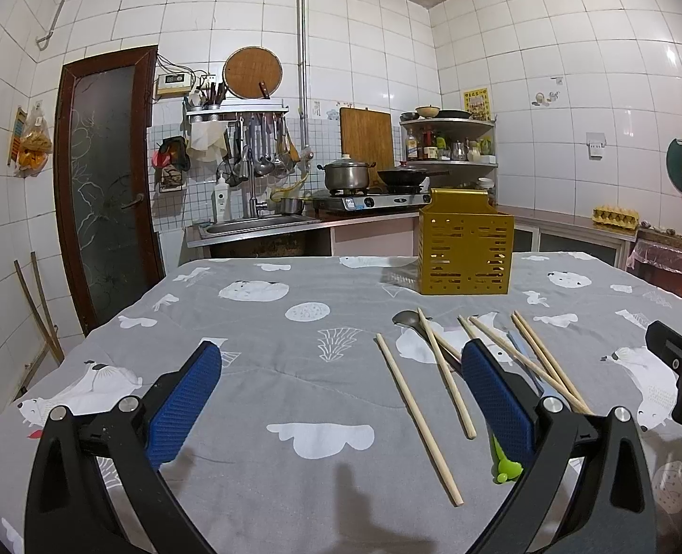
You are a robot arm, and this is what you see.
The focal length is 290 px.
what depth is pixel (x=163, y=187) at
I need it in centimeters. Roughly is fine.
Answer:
120 centimeters.
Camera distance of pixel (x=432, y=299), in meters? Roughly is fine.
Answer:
0.43 meters.
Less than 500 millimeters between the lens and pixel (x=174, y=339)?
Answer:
Yes.
